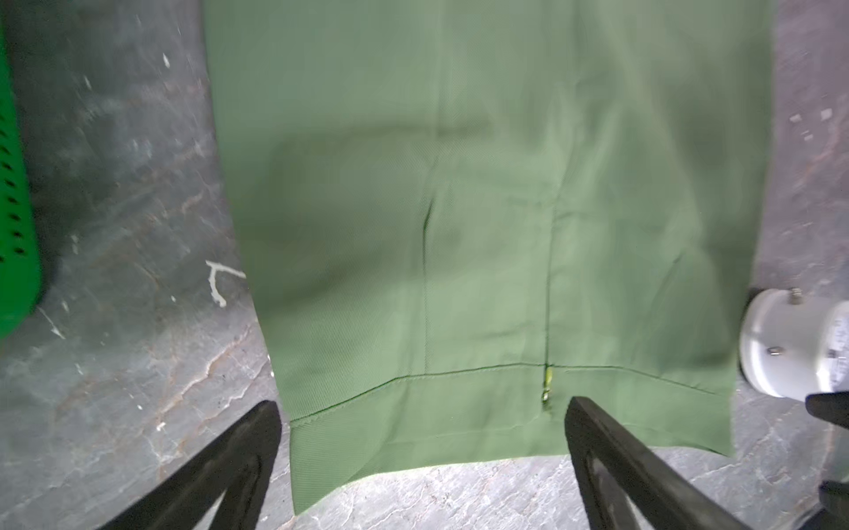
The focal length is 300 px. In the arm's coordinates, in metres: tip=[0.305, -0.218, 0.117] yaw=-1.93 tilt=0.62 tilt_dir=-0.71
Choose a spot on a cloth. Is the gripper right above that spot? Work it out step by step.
Cloth: at (493, 168)
Spot straight below the gripper: (389, 357)
Gap right in the picture ≈ 0.067 m
Gap up in the picture ≈ 0.114 m
Picture right, in the arm's axes = (cos(yaw), sin(yaw)) = (cos(-1.93), sin(-1.93)) = (-0.352, -0.936)
Picture up, in the arm's axes = (-sin(yaw), cos(yaw)) = (0.936, -0.352)
Move = gap right × picture right + gap up × picture up = 0.067 × (-0.352, -0.936) + 0.114 × (0.936, -0.352) = (0.083, -0.103) m
Goal = tip + move = (0.305, -0.218) + (0.083, -0.103) = (0.388, -0.321) m
Distance to move = √(0.083² + (-0.103)²) = 0.132 m
Lined up (within 0.02 m)? 0.132 ≥ 0.02, so no
